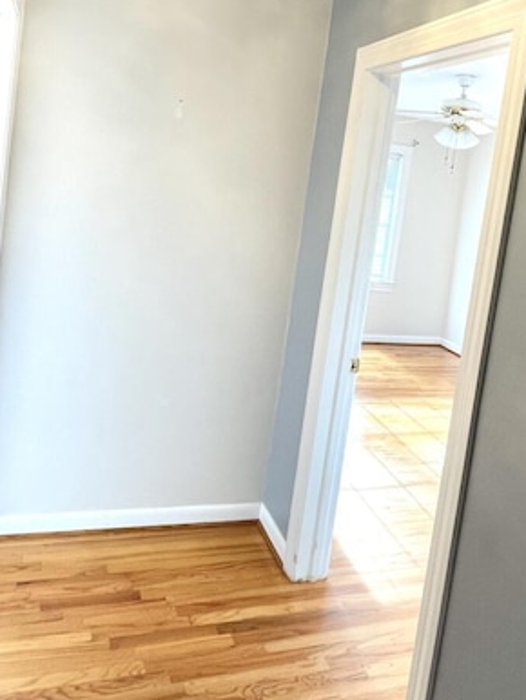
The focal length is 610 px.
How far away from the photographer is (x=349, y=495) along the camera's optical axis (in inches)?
131

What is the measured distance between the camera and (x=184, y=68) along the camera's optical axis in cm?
225

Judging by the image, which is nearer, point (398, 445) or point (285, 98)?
point (285, 98)

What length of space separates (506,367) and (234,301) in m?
1.43

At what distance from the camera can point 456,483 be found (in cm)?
154

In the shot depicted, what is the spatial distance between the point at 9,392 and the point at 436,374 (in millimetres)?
4189

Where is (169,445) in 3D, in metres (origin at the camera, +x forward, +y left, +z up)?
(2.75, 0.38, -0.37)

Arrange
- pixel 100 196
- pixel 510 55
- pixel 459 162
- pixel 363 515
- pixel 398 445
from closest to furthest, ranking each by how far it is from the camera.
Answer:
pixel 510 55
pixel 100 196
pixel 363 515
pixel 398 445
pixel 459 162

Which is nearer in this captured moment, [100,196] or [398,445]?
[100,196]

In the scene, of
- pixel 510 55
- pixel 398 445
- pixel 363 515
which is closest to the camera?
pixel 510 55

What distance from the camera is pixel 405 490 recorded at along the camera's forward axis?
3.43 m

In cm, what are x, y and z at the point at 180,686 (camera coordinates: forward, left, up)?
(205, 23, -96)

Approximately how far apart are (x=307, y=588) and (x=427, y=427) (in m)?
2.09

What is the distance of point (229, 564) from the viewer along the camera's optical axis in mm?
2649

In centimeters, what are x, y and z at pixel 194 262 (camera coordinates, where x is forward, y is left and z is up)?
(252, 27, 39)

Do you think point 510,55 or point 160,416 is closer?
point 510,55

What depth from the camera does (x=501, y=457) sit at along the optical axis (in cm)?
142

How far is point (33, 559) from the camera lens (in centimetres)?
254

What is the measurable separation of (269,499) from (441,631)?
1285 millimetres

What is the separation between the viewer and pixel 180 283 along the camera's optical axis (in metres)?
2.53

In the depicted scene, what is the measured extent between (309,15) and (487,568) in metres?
2.08

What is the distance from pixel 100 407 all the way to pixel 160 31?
1513mm

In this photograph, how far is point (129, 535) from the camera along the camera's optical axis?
2.75 meters
